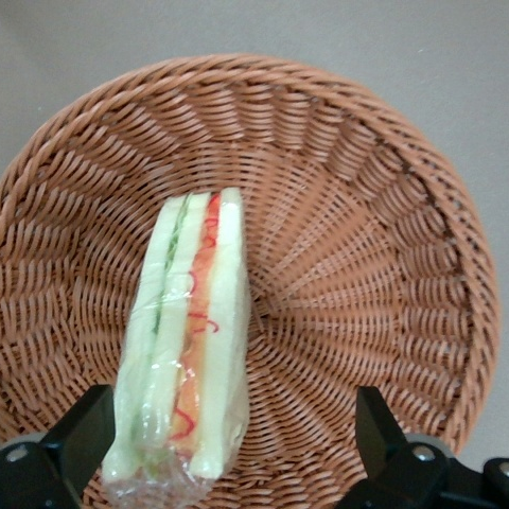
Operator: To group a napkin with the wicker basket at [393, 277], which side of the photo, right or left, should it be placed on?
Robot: right
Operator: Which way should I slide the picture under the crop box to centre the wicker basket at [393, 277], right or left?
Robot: left
